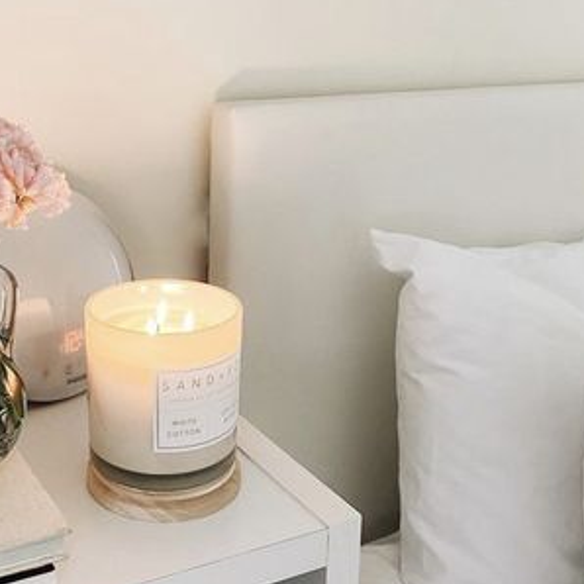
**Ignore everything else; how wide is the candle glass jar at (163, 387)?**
It's about 0.102 m across.

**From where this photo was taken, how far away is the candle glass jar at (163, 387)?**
1.111 m, roughly.

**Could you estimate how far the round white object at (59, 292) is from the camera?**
Depth: 1.275 m.

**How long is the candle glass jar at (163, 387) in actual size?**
Estimated 0.149 m.

